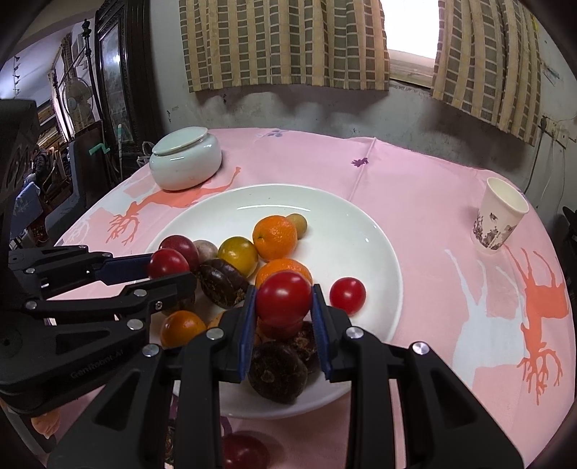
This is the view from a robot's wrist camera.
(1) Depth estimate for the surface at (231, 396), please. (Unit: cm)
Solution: 12.3 cm or so.
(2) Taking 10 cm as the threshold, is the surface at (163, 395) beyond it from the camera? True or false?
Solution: False
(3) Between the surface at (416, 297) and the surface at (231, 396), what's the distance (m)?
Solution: It comes to 0.184 m.
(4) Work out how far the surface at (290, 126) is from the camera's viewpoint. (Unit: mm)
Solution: It's about 923 mm away.
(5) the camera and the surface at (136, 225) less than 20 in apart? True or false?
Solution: True
